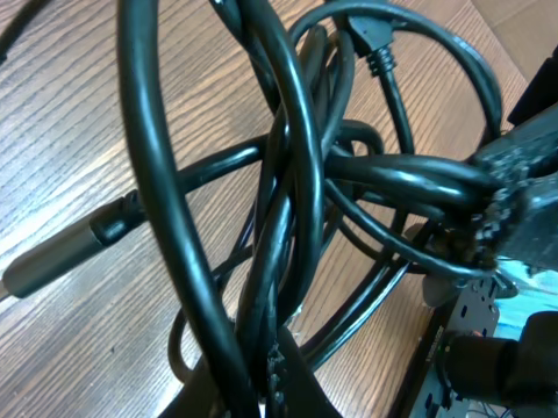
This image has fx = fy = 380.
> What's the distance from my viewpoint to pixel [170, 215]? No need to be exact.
6 cm
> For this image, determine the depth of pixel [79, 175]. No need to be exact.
28 cm
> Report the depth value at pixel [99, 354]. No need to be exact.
26 cm
